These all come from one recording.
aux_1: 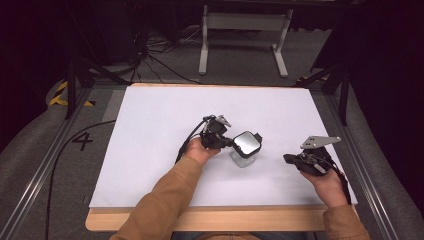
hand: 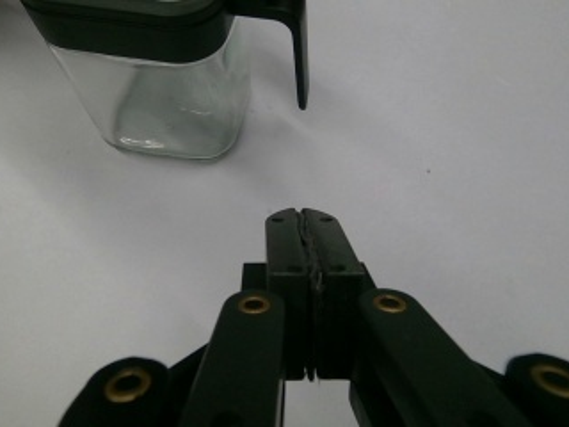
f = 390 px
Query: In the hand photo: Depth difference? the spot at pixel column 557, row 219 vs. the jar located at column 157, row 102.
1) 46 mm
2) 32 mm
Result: 2) 32 mm
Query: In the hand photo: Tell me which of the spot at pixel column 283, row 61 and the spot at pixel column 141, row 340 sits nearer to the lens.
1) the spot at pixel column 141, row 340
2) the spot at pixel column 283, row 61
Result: 1) the spot at pixel column 141, row 340
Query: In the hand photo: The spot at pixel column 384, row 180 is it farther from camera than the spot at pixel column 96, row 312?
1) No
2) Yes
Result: 2) Yes
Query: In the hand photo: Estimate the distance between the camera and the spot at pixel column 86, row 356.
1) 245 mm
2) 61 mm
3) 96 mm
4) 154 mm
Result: 4) 154 mm
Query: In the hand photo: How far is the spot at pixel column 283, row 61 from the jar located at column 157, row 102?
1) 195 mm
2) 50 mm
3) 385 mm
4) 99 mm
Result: 4) 99 mm
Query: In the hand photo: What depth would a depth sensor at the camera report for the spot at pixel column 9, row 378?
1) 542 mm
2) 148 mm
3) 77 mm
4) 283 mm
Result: 2) 148 mm
